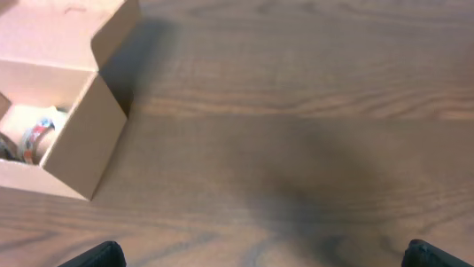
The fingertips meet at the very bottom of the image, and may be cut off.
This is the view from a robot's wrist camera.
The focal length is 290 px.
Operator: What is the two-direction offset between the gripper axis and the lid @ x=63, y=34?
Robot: 26.4 cm left, then 6.4 cm up
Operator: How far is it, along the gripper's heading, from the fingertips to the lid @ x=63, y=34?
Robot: 33.8 cm
